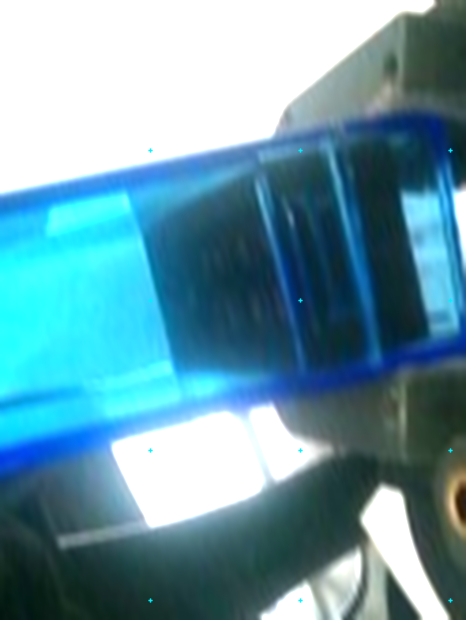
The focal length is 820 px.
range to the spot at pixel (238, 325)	8.0 cm
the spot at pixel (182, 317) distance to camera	8.2 cm
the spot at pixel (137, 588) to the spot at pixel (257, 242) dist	33.4 cm
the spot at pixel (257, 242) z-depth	7.9 cm
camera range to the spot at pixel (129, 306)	8.1 cm
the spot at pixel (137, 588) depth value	38.1 cm
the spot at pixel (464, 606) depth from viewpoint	27.3 cm
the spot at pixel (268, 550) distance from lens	43.4 cm
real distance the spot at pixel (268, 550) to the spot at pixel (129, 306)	37.7 cm
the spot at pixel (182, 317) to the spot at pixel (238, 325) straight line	0.6 cm
